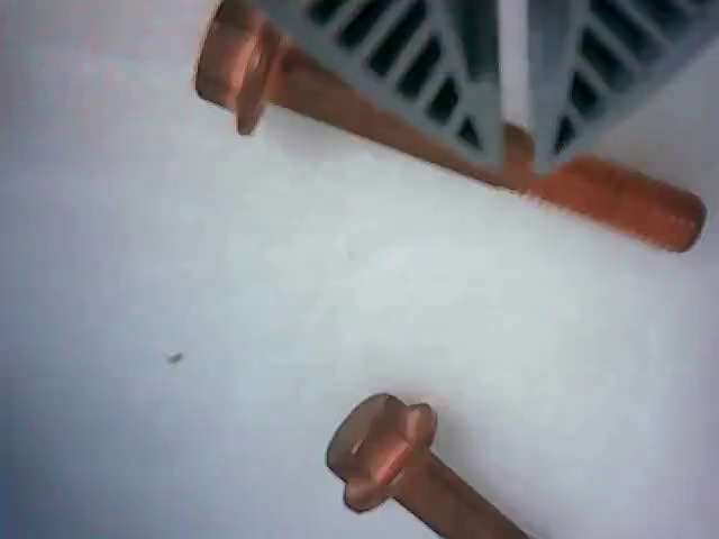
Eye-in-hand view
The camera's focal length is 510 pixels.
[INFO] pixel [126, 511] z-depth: 161 mm.
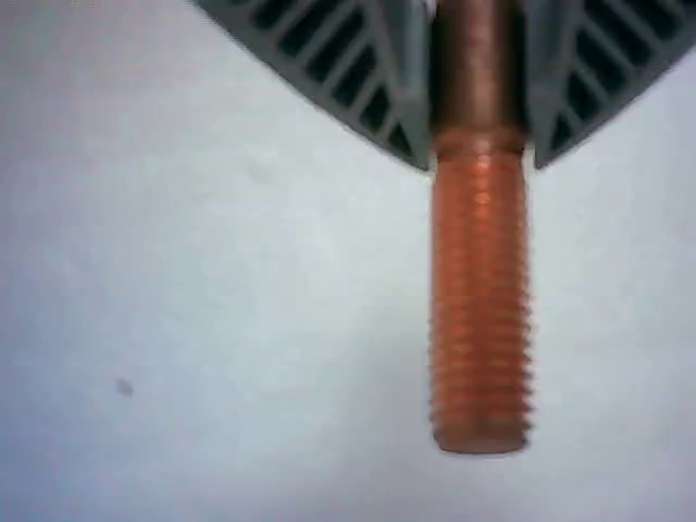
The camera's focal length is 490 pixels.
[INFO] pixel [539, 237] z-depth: 167 mm.
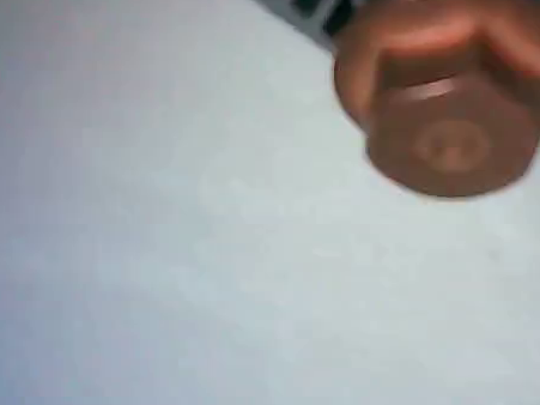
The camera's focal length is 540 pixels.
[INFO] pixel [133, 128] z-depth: 214 mm.
